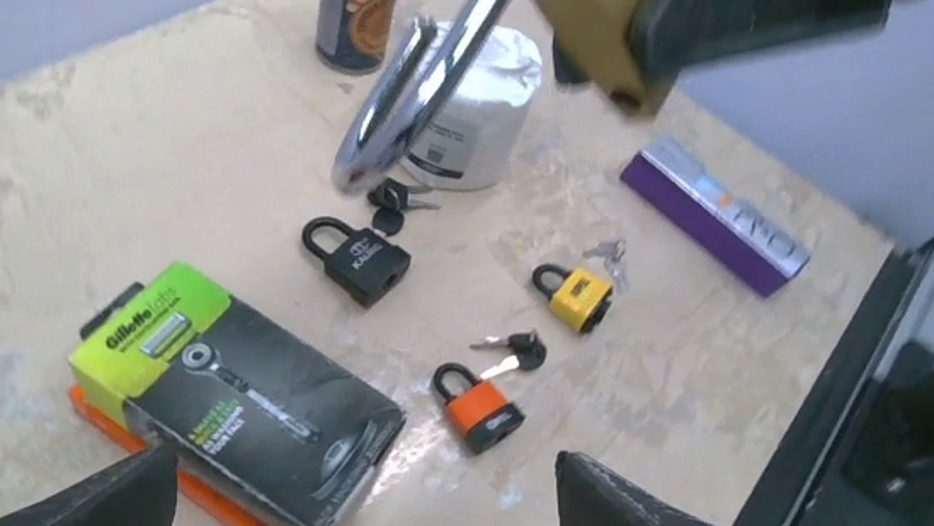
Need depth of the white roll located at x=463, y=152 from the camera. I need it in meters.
0.577
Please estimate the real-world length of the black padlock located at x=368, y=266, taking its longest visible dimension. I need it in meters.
0.091
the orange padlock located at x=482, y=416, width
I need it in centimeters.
4.3
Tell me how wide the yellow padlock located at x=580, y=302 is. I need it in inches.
1.9
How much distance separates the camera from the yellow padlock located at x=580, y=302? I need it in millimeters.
550
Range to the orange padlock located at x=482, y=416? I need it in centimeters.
48.2
